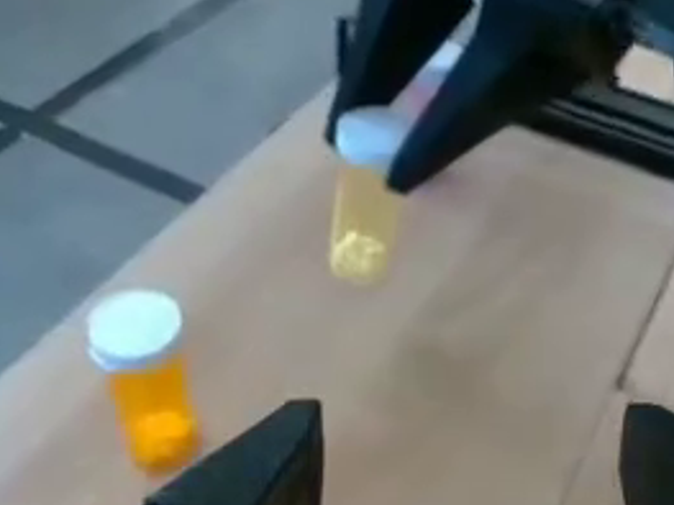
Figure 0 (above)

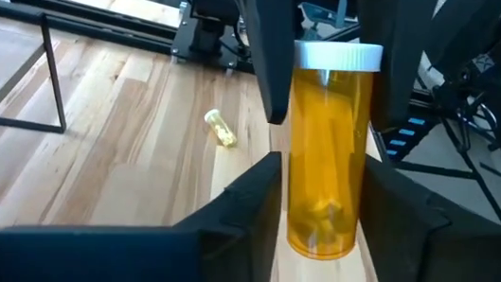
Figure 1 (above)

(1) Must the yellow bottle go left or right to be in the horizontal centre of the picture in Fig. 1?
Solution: Left
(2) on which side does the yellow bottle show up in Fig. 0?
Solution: Left
